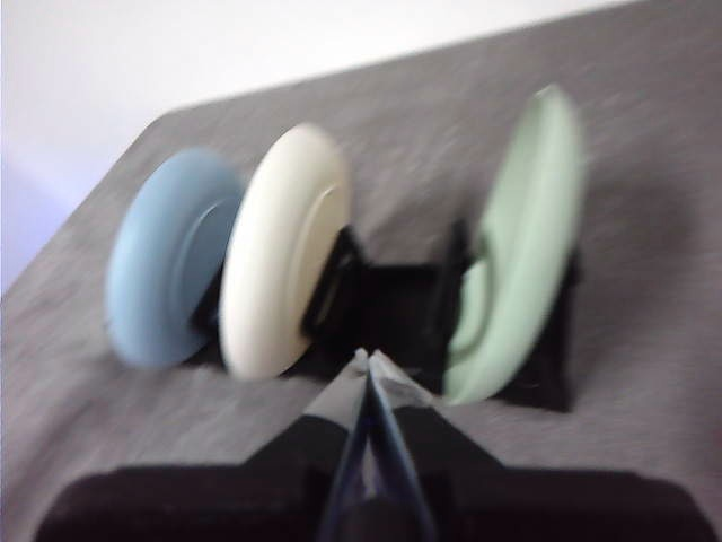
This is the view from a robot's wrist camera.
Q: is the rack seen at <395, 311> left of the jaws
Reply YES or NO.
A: NO
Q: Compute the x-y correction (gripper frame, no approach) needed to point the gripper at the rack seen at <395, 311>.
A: right: 2.3 centimeters and down: 12.3 centimeters
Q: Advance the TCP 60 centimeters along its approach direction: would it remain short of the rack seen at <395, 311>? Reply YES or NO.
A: NO
